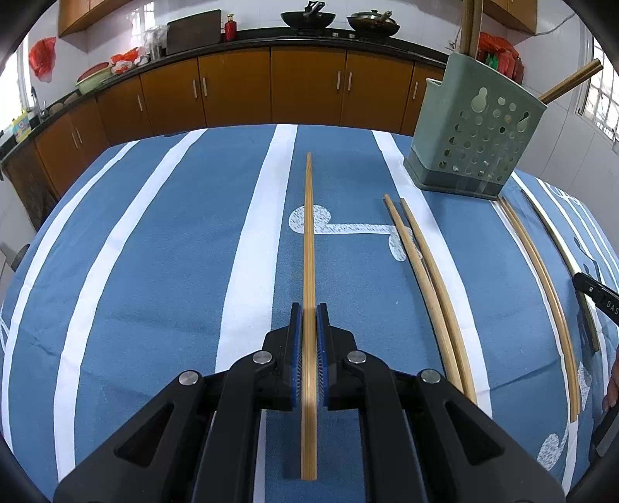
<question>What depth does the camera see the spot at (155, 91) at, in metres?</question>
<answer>0.894 m</answer>
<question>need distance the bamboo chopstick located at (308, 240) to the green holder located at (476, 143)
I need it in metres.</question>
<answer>0.187 m</answer>
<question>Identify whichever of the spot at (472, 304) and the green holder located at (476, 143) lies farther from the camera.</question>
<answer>the green holder located at (476, 143)</answer>
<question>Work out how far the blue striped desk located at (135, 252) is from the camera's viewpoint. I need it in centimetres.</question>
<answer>15.1 cm</answer>
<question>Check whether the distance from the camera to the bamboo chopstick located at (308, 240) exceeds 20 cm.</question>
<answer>no</answer>
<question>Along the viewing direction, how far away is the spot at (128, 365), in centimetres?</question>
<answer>9.9 cm</answer>
